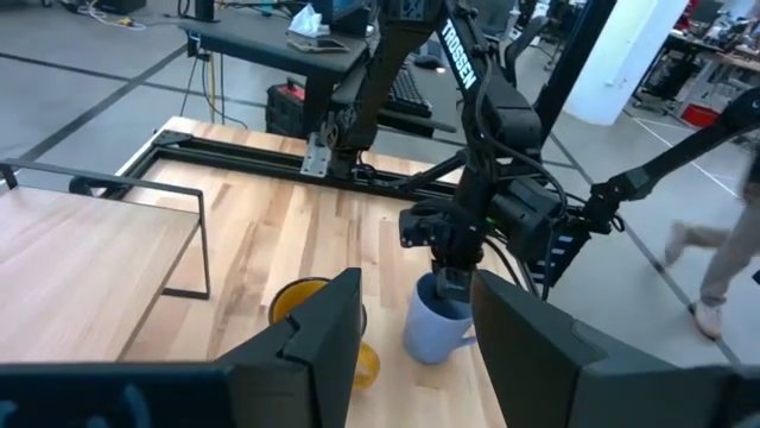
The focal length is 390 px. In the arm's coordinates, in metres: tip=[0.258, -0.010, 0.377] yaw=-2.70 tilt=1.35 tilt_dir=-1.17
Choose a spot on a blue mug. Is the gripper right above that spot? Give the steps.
Blue mug: at (439, 316)
Where the gripper would land: below the picture
Offset right in the picture ~ 0.126 m
Offset up in the picture ~ 0.273 m
Picture right, in the arm's axes = (cos(yaw), sin(yaw)) = (cos(-2.70), sin(-2.70)) = (-0.904, -0.427)
Picture up, in the arm's axes = (-sin(yaw), cos(yaw)) = (0.427, -0.904)
Move = offset right * picture right + offset up * picture up = 0.126 * (-0.904, -0.427) + 0.273 * (0.427, -0.904) = (0.003, -0.301) m
New position = tip + move = (0.258, -0.010) + (0.003, -0.301) = (0.261, -0.311) m
Length of the move = sqrt(0.003**2 + (-0.301)**2) = 0.301 m
Lined up (within 0.02 m)? 0.301 >= 0.02, so no
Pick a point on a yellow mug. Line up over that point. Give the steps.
Yellow mug: at (297, 291)
Where the gripper would land: below the picture
Offset right in the picture ~ -0.063 m
Offset up in the picture ~ 0.279 m
Picture right, in the arm's axes = (cos(yaw), sin(yaw)) = (cos(-2.70), sin(-2.70)) = (-0.904, -0.427)
Picture up, in the arm's axes = (-sin(yaw), cos(yaw)) = (0.427, -0.904)
Move = offset right * picture right + offset up * picture up = -0.063 * (-0.904, -0.427) + 0.279 * (0.427, -0.904) = (0.176, -0.225) m
New position = tip + move = (0.258, -0.010) + (0.176, -0.225) = (0.434, -0.235) m
Length of the move = sqrt(0.176**2 + (-0.225)**2) = 0.286 m
Lined up already (within 0.02 m)? 0.286 >= 0.02, so no
